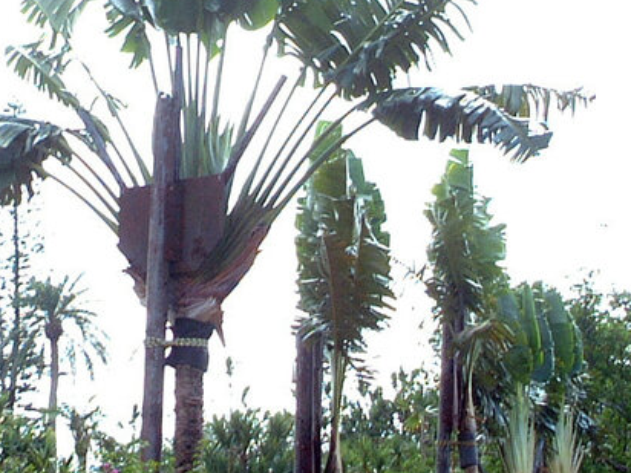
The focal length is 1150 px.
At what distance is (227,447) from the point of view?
20.6 metres

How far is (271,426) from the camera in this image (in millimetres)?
20660

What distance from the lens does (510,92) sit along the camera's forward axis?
38.3 feet

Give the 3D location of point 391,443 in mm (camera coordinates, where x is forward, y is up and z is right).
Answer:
(25275, -4484, 1637)

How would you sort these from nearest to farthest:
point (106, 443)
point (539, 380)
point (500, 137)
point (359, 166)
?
point (106, 443), point (500, 137), point (359, 166), point (539, 380)

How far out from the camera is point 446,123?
11212 mm

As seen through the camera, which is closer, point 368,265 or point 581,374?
point 368,265

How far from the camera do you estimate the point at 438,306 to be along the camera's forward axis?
611 inches

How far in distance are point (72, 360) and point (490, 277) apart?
26.6 metres

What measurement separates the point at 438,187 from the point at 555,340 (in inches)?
202

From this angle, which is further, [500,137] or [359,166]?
[359,166]

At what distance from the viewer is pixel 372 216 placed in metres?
13.7

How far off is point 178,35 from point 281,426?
426 inches

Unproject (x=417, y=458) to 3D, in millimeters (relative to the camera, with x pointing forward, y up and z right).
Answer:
(23019, -4378, 2001)

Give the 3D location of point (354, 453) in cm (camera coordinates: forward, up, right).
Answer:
(2174, -406, 72)

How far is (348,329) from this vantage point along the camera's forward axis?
12.5m

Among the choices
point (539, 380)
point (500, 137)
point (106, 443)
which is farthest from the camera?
point (539, 380)

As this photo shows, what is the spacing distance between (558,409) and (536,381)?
1.08 metres

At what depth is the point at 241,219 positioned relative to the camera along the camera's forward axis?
35.7 feet

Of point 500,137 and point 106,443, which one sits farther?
point 500,137

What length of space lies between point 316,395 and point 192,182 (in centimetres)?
290

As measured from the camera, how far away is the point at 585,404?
873 inches

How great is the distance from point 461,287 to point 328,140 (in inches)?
127
